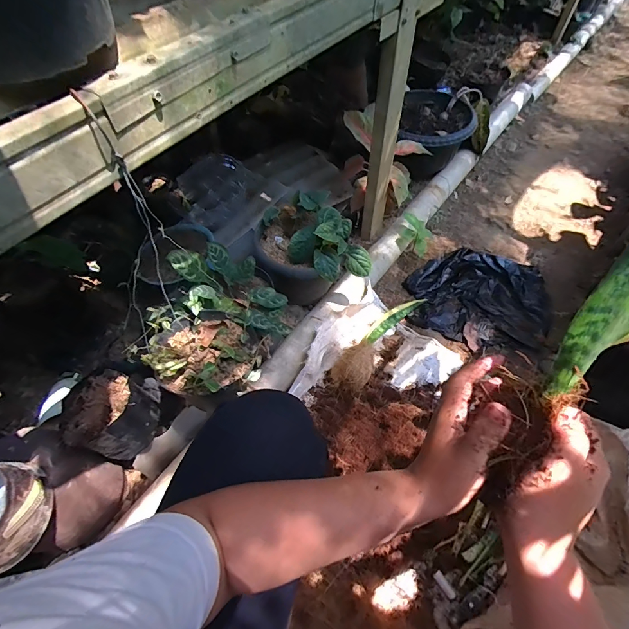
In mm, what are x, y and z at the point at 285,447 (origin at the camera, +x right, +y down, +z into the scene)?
(-36, 168, 455)

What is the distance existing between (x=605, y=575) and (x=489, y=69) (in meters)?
1.84

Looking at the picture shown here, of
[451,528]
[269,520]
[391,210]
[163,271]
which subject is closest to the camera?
[269,520]

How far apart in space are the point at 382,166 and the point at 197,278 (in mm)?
552

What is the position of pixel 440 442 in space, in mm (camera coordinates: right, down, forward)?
(106, 108, 304)

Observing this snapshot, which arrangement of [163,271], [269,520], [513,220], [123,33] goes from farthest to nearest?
1. [513,220]
2. [163,271]
3. [123,33]
4. [269,520]

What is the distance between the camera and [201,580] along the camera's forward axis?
0.28m

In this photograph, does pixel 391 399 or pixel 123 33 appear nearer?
pixel 123 33

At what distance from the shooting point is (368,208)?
103.3cm

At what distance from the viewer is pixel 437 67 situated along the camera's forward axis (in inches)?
68.29

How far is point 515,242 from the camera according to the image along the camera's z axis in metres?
1.25

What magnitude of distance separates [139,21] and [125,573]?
51.5 centimetres

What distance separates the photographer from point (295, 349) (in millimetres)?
874

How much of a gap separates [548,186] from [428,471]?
5.076 ft

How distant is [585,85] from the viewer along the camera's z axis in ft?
6.72

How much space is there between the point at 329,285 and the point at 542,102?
6.044 ft

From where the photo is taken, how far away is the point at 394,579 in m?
0.71

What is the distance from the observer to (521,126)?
170.6cm

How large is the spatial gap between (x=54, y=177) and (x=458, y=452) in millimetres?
426

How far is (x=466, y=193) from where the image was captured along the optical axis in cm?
138.9

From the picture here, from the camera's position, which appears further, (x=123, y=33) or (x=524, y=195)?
(x=524, y=195)

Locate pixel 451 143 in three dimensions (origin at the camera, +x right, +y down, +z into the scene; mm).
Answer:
(460, -572, 1203)

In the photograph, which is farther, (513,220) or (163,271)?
(513,220)
